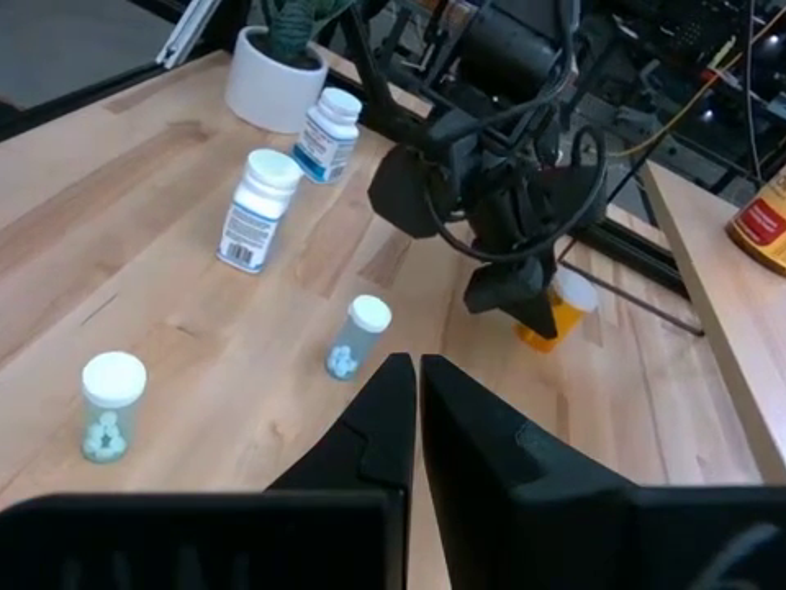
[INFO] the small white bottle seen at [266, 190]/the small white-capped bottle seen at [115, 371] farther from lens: The small white bottle.
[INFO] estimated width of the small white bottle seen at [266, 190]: 3.4 centimetres.
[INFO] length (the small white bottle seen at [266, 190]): 9.2 centimetres.
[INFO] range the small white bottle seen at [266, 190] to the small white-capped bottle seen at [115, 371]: 17.2 centimetres.
